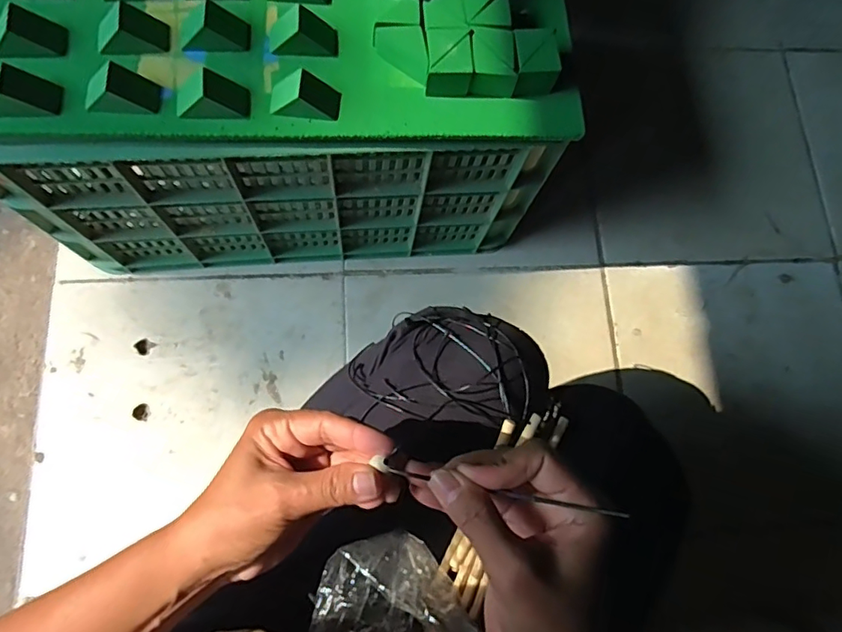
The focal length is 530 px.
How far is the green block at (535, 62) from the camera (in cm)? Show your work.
Edge pixels: (537, 28), (537, 95)
Physical span ≈ 6.3 cm
Span in pixels = 95 − 28 = 67 px
Distance = focal length × physical span ÷ span in pixels = 530 × 6.3 ÷ 67 = 49.8 cm
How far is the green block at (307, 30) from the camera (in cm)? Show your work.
Edge pixels: (268, 35), (337, 35)
Physical span ≈ 6.3 cm
Span in pixels = 337 − 268 = 69 px
Distance = focal length × physical span ÷ span in pixels = 530 × 6.3 ÷ 69 = 48.4 cm
